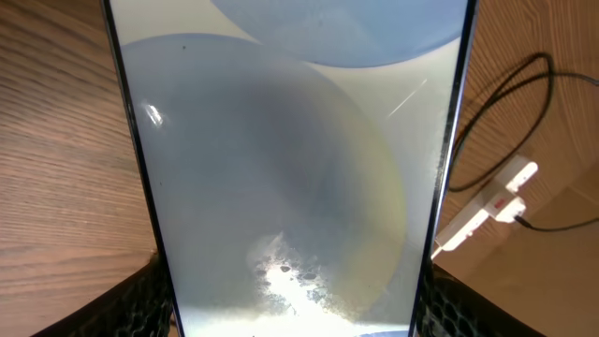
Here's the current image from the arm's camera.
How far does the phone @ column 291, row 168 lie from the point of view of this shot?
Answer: 74 millimeters
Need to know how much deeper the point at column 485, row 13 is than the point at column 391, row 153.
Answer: 195 millimeters
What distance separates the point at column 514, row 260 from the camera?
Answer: 794 millimeters
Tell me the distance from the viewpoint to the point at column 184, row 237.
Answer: 81 millimeters
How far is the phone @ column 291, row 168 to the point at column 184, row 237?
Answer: 35 millimeters
